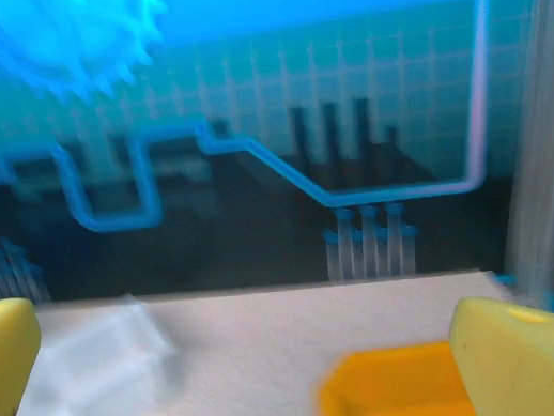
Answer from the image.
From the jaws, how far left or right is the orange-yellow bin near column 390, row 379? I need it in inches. right 6.4 in
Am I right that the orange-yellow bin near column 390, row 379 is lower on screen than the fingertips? yes
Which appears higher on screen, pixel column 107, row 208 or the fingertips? pixel column 107, row 208
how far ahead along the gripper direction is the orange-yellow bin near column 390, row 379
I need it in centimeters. approx. 23.1 cm
